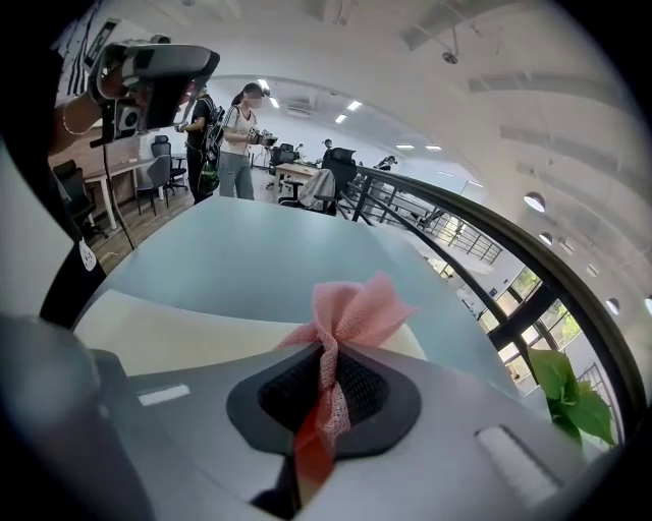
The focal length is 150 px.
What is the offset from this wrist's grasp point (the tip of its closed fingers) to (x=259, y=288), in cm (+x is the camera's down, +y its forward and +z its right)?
(-1.8, 12.1, -9.4)

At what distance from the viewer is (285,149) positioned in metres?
3.072

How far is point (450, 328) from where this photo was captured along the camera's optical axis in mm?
263

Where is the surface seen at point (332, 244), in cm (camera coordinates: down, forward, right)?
(-5.6, 40.4, 2.2)

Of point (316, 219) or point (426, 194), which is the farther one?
point (426, 194)

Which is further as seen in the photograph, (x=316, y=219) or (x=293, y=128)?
(x=293, y=128)

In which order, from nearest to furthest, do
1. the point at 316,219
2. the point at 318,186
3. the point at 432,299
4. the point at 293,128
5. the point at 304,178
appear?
the point at 432,299, the point at 316,219, the point at 318,186, the point at 304,178, the point at 293,128

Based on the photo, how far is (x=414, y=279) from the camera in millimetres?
382

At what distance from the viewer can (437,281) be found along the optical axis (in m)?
0.415

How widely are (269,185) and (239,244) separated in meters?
3.974

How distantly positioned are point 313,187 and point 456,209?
4.347 feet

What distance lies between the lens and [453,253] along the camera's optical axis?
157.29 inches

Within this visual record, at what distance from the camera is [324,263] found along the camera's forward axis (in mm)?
329

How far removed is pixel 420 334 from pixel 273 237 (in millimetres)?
365

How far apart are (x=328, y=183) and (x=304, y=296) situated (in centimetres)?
153.9

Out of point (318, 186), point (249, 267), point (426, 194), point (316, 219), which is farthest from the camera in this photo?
point (318, 186)

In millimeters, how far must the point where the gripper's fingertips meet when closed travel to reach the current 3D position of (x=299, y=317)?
107

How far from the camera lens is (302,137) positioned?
5.364 metres

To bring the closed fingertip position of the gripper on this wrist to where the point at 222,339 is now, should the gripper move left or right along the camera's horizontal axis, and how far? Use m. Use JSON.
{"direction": "left", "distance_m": 0.109}

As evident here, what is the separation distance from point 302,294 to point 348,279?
0.107 meters

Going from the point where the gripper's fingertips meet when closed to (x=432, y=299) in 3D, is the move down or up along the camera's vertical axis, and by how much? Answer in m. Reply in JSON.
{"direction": "down", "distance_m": 0.030}

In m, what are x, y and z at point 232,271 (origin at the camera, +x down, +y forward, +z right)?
(0.009, 0.238, -0.154)

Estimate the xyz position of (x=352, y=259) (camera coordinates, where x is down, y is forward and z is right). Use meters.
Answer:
(-0.014, 0.370, 0.070)

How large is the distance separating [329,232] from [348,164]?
4.697 ft

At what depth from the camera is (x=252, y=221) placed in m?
0.387

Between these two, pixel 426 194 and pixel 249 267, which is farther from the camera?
pixel 426 194

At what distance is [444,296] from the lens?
1.173 ft
